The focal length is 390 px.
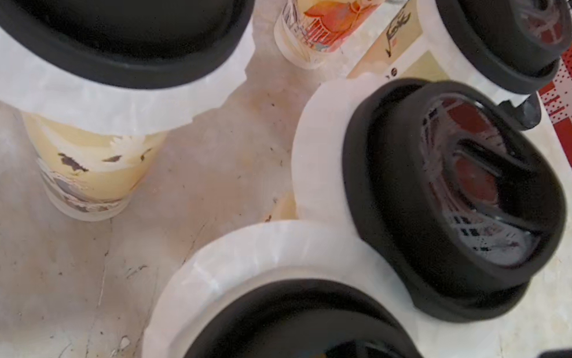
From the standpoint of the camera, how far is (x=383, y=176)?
13.0 centimetres

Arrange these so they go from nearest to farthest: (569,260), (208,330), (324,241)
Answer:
1. (208,330)
2. (324,241)
3. (569,260)

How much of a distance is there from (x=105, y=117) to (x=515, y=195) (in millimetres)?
143

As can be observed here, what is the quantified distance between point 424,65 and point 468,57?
0.081ft

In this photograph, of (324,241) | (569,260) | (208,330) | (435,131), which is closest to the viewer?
(208,330)

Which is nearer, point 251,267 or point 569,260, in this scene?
point 251,267

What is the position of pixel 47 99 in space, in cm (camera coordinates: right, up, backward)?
(-6.4, 1.9, -10.0)

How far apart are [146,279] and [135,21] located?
0.627ft

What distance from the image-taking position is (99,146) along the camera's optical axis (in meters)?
0.15

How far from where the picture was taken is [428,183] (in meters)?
0.13

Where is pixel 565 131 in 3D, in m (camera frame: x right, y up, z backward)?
(0.427, 0.063, -0.674)

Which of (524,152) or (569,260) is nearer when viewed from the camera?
(524,152)

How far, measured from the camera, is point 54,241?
23.3 centimetres

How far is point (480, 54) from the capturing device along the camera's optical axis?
21.1 cm

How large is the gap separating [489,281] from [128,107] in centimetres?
11.7

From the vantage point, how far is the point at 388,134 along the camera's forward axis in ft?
0.45

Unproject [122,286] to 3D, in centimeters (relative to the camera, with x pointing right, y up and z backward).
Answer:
(-10.9, -6.7, -24.3)

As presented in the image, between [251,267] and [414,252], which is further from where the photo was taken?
[414,252]

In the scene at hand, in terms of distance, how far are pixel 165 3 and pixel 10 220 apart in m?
0.20

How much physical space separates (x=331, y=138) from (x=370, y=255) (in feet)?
0.14

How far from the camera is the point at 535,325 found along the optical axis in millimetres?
436

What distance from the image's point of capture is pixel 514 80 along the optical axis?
216 mm

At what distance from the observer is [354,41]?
0.46m
